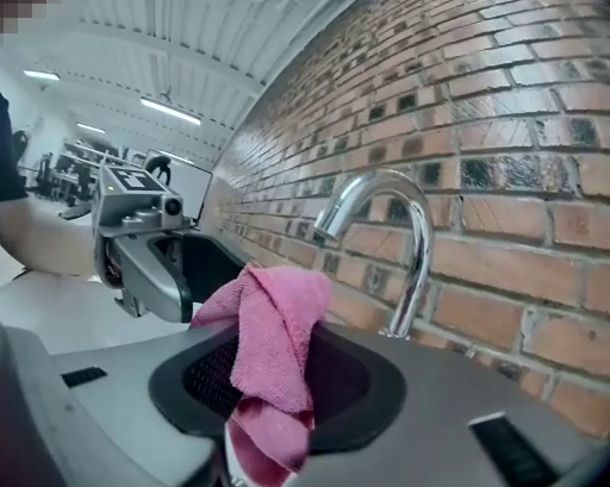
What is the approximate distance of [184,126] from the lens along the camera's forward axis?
312.9 centimetres

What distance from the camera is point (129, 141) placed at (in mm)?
2815

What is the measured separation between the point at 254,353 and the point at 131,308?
0.167 m

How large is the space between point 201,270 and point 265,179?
735mm

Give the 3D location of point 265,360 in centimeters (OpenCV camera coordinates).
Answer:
(-1.7, 5.4, 7.4)

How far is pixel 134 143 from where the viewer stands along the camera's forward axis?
292.7cm

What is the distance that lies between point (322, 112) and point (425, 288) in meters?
0.611

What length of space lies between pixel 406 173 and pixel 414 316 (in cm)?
23.5

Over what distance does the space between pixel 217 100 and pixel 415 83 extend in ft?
11.222

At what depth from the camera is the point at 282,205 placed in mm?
606

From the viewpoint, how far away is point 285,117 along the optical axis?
0.816 m

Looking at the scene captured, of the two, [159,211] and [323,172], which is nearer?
[159,211]

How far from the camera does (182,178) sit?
254.7 centimetres

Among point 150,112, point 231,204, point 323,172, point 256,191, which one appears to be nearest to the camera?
point 323,172

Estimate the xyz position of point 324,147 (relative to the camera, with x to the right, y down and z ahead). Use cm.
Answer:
(6.4, -28.5, 49.4)

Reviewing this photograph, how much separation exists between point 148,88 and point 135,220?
419.1cm

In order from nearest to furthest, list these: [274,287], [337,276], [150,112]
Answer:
[274,287] → [337,276] → [150,112]

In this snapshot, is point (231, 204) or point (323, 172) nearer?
point (323, 172)

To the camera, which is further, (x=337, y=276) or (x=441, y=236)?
(x=337, y=276)

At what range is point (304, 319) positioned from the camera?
0.304 ft

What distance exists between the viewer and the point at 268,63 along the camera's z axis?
156.4cm

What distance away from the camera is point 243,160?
1.315m

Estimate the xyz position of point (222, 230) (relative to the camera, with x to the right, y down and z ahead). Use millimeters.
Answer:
(-630, -96, 1279)
